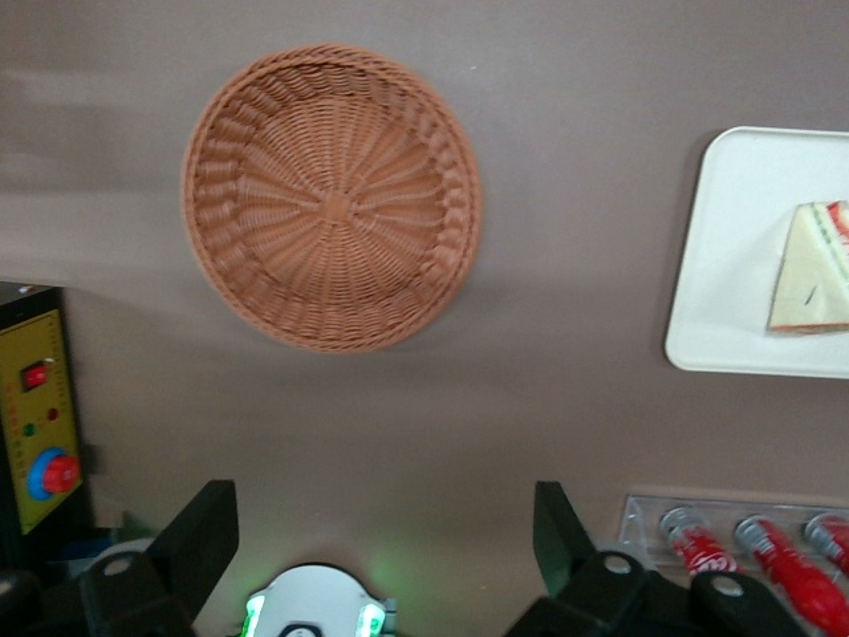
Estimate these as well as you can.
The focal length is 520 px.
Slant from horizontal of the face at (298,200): 3°
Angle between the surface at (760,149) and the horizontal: 1°
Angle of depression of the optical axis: 73°
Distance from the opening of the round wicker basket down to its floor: 4.5 centimeters
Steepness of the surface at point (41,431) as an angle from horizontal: 89°
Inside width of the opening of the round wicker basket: 27.5 centimeters
